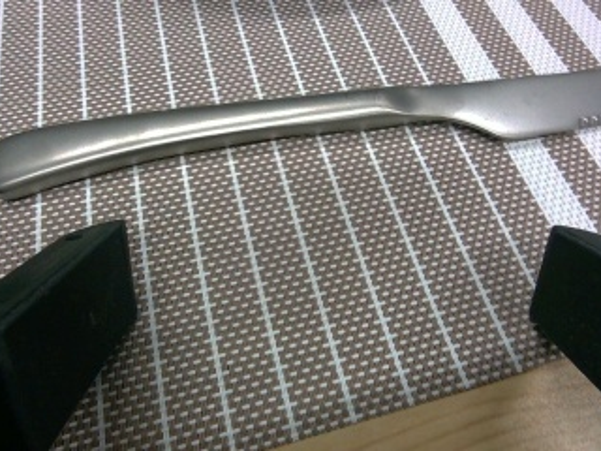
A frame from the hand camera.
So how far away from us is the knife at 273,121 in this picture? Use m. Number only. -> 0.108
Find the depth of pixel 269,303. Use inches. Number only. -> 3.7
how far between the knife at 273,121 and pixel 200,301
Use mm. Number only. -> 50
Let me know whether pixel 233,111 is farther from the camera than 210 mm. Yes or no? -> no
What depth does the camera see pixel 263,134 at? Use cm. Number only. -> 10.9
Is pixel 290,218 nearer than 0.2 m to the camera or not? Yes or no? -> yes
